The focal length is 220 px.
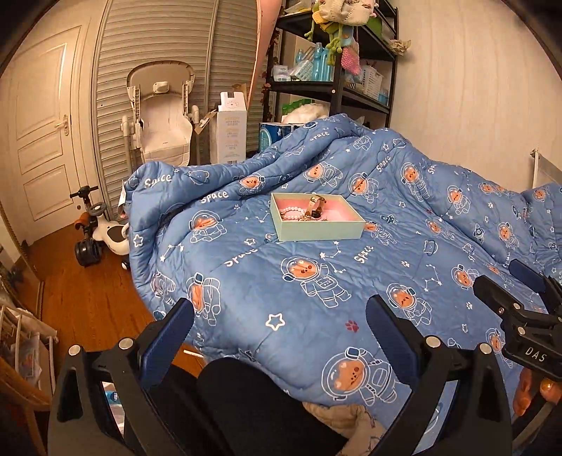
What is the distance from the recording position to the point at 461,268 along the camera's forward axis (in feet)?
1.33

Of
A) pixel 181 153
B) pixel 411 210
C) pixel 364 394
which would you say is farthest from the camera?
pixel 181 153

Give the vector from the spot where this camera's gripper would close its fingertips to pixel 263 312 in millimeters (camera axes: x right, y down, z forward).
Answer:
(-25, 75, 165)

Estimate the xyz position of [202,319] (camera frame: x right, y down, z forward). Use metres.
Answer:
(-0.141, 0.148, 0.348)

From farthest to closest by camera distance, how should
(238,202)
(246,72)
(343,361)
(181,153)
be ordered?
(246,72) > (181,153) > (238,202) > (343,361)

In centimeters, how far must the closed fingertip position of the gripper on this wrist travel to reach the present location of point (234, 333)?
20.7

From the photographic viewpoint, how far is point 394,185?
2.078ft

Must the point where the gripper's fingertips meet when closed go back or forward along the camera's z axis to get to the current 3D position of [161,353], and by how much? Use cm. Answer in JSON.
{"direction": "back", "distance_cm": 6.0}

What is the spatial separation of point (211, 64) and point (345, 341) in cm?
188.9

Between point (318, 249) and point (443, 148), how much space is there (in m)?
1.38

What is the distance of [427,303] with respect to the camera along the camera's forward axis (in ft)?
1.08

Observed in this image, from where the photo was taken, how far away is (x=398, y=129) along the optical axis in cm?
128.8

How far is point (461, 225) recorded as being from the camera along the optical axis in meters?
0.54

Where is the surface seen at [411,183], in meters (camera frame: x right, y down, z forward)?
(0.438, -0.177, 0.609)

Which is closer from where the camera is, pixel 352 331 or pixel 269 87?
pixel 352 331

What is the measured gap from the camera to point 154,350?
66 millimetres

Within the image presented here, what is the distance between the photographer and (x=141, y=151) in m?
1.07

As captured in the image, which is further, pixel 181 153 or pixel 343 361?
pixel 181 153

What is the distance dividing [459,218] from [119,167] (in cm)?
186.5

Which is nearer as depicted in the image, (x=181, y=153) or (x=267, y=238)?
(x=267, y=238)

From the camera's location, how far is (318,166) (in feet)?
2.06

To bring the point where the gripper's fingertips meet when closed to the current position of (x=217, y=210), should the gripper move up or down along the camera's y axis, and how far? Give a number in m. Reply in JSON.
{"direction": "up", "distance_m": 0.096}

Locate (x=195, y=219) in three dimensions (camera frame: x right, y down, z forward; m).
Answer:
(-0.190, -0.037, 0.455)

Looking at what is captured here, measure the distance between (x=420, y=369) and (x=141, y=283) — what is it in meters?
0.51

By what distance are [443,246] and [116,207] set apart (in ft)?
6.08

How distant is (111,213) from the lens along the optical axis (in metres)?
1.24

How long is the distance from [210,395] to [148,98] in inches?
60.72
